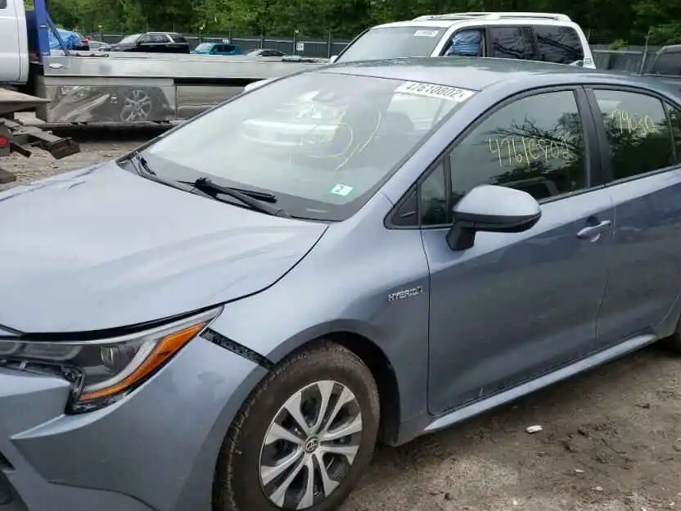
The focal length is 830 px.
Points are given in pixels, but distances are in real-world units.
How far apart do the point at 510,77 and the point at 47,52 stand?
9109 mm

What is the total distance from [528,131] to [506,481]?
147 centimetres

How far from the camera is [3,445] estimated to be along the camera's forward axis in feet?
7.76

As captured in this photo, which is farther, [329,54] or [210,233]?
[329,54]

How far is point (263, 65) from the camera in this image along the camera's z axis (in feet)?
42.7

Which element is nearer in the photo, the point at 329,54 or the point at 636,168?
the point at 636,168

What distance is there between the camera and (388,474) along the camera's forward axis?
3364mm

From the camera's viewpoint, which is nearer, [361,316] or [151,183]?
[361,316]

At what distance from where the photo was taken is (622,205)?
3846mm

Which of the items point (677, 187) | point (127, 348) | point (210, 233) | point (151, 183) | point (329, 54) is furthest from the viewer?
point (329, 54)

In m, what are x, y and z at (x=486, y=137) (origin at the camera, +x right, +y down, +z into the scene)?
(0.59, -0.48, 3.40)

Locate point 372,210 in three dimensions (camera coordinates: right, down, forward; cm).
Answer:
(11, -16, 301)

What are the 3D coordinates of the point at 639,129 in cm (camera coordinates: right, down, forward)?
(147, -62, 415)

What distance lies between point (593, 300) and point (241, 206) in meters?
1.69

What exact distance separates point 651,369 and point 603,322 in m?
0.92

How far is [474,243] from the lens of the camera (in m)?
3.19

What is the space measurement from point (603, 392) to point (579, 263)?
39.6 inches

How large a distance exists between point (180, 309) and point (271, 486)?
2.25ft

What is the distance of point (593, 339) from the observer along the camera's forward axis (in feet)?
12.7

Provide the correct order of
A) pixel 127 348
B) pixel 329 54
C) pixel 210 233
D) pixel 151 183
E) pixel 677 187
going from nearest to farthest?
pixel 127 348 → pixel 210 233 → pixel 151 183 → pixel 677 187 → pixel 329 54

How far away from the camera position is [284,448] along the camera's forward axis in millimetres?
2719

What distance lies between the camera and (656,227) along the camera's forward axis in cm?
404

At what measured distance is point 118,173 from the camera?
3.70 metres
